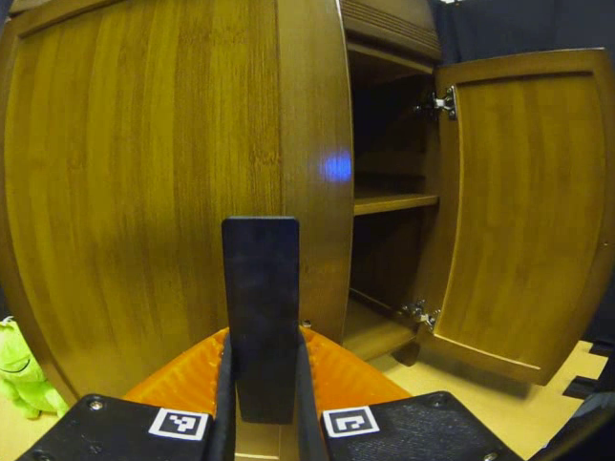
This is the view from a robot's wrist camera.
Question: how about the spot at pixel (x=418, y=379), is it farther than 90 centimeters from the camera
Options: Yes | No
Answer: No

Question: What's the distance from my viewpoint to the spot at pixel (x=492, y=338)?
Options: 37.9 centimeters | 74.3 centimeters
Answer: 37.9 centimeters

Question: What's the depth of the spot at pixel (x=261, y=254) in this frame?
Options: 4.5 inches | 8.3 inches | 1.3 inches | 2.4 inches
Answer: 4.5 inches

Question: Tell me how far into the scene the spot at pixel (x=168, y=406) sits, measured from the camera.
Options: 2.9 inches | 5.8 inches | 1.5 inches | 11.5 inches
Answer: 2.9 inches

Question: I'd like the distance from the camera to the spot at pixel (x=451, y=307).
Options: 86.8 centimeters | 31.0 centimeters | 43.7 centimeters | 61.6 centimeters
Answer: 43.7 centimeters

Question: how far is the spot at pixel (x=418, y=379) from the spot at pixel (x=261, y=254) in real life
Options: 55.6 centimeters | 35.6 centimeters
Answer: 55.6 centimeters

